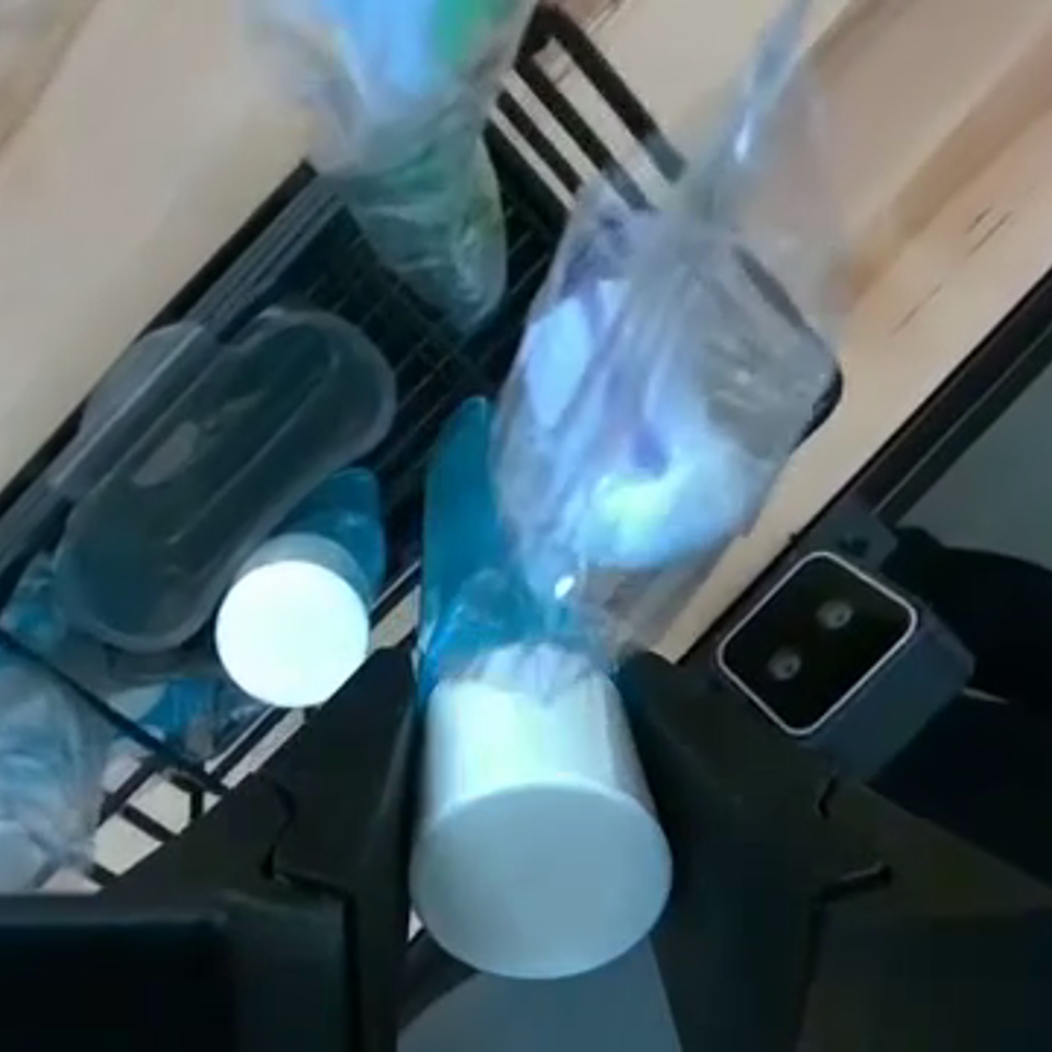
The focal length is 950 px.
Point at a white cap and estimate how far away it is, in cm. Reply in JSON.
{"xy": [293, 612], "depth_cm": 13.4}
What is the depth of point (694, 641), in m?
0.274
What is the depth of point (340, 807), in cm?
6.8
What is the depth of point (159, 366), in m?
0.136
